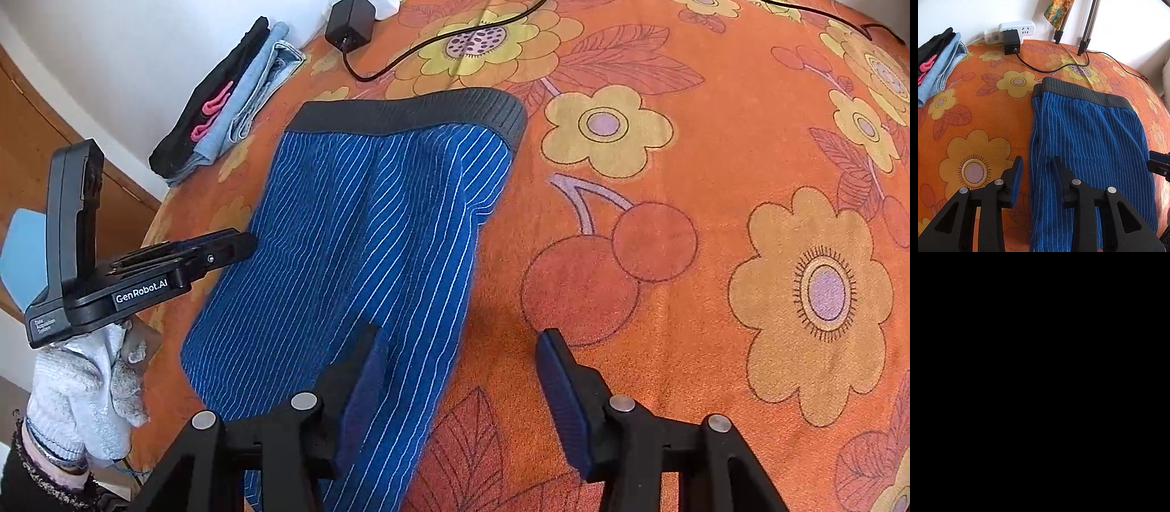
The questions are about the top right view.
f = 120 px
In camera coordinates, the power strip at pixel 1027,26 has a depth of 23.1cm.
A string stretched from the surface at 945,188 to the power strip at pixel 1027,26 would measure 37.2cm.
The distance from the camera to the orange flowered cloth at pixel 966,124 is 13.9cm.
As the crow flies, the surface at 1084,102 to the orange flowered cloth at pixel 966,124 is 16.7cm.
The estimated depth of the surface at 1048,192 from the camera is 10.2cm.
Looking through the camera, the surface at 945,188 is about 9.1cm away.
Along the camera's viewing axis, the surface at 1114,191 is 6.2cm out.
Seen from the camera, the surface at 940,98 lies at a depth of 15.2cm.
